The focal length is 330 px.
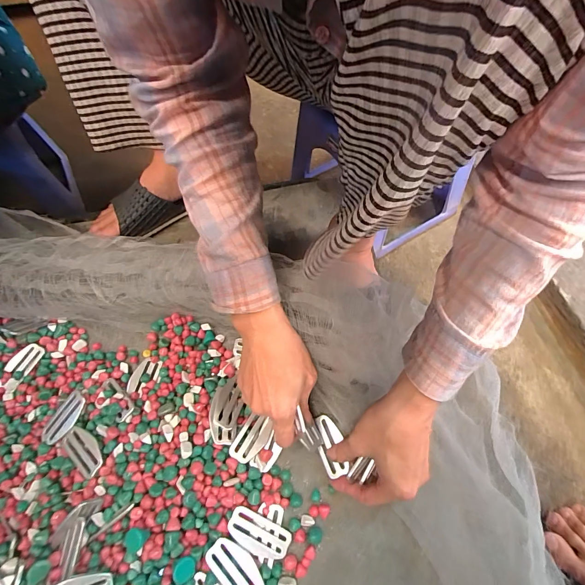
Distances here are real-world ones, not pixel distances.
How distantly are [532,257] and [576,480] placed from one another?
419 millimetres

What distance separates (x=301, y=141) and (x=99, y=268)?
40.4 cm

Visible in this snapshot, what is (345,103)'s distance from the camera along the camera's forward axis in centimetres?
21.5

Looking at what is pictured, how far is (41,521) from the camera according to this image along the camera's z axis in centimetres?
30.2

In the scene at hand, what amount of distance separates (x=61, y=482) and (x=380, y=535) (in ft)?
1.048

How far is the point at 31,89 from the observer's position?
1.669 ft

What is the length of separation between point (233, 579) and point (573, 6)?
0.423m

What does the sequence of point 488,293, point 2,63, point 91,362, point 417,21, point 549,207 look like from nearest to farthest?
point 417,21, point 549,207, point 488,293, point 91,362, point 2,63

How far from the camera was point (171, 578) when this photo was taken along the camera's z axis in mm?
294

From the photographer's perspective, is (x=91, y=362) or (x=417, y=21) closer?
(x=417, y=21)

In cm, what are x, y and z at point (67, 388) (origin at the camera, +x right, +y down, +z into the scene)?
(-26.1, 11.1, 38.5)

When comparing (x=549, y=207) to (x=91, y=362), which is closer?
(x=549, y=207)

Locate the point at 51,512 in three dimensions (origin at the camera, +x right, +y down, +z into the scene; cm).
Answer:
(-22.3, 20.3, 30.7)

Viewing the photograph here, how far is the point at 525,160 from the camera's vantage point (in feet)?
0.665

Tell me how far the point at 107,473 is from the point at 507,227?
41.4 cm

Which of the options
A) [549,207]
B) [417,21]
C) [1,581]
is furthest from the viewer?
[1,581]

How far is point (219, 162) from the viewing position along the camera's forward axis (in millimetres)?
278

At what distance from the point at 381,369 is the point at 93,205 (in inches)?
31.58

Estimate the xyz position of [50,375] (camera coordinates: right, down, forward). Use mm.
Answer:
(-290, 99, 397)

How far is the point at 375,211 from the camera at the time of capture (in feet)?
0.686

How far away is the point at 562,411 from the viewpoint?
0.489 meters

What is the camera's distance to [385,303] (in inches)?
14.85

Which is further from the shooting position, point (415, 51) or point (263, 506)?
point (263, 506)
